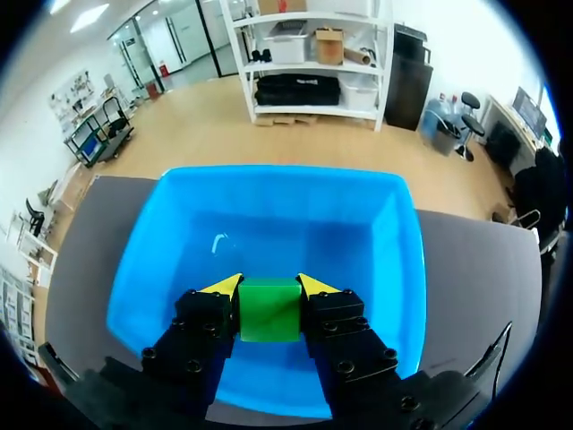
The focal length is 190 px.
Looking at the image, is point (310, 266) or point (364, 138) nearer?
point (310, 266)

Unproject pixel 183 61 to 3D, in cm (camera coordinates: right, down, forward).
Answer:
(-170.3, -272.1, 236.9)

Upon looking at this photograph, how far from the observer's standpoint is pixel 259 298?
0.291ft

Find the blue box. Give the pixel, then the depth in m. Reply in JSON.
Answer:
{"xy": [269, 175], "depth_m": 0.146}

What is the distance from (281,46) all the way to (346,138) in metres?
0.85

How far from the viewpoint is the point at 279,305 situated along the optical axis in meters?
0.09

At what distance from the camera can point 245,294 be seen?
0.292 ft

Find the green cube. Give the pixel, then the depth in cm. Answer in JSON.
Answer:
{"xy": [270, 314], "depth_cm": 8.7}

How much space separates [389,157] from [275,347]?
4.672ft

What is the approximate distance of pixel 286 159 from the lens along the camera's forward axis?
1.27m

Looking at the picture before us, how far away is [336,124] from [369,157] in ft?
1.48

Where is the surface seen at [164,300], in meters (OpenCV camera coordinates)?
(-0.118, 0.096, 0.157)

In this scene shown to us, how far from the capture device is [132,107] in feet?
9.02

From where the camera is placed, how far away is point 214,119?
1740 millimetres

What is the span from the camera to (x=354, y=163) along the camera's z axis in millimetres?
1181

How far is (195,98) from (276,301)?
9.774 feet

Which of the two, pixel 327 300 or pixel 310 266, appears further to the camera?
pixel 310 266

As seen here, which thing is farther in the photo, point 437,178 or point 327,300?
point 437,178

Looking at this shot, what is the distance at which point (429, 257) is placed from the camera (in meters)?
0.15
